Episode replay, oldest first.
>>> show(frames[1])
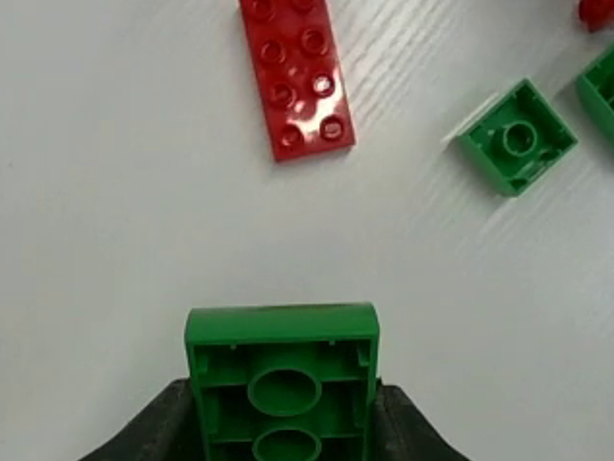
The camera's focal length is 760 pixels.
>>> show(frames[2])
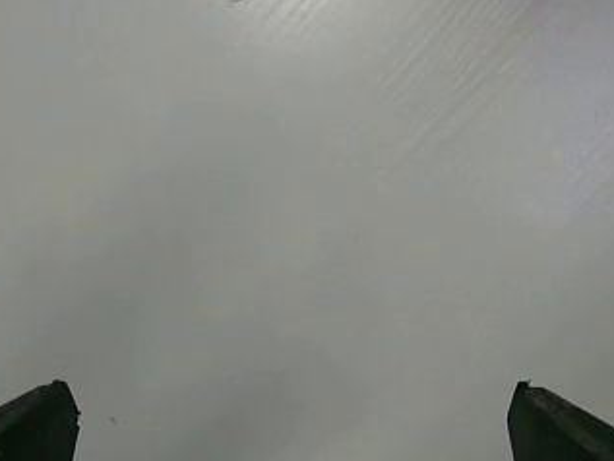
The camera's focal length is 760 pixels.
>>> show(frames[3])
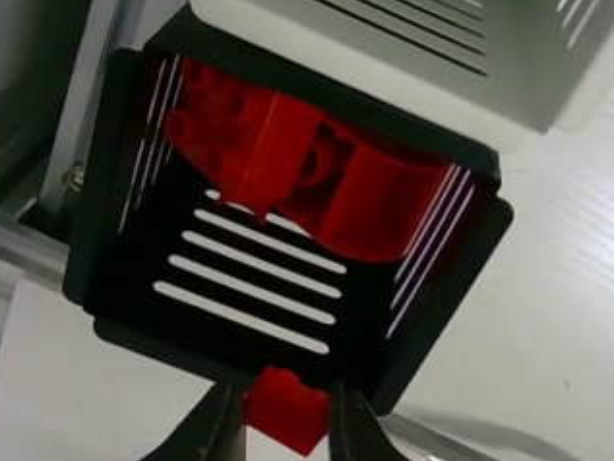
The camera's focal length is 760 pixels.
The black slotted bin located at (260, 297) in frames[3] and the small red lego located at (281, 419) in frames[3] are 3 inches apart.
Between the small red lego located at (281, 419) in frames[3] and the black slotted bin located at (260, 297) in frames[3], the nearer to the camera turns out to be the small red lego.
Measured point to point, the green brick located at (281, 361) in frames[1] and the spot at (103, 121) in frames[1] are 8 inches apart.
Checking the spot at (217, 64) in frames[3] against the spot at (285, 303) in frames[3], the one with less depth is the spot at (217, 64) in frames[3].
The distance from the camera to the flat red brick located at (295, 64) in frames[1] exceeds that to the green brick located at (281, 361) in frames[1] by 6 inches.
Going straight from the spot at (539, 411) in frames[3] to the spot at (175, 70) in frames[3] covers 9 inches.
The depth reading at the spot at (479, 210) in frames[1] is 12 inches.
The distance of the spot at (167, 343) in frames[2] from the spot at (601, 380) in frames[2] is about 9 inches.
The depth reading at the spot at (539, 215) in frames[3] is 11 inches.
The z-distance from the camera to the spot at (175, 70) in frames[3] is 7 inches.
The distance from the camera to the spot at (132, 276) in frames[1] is 12 inches.
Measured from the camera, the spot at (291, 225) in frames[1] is 12 inches away.
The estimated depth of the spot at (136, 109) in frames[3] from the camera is 6 inches.
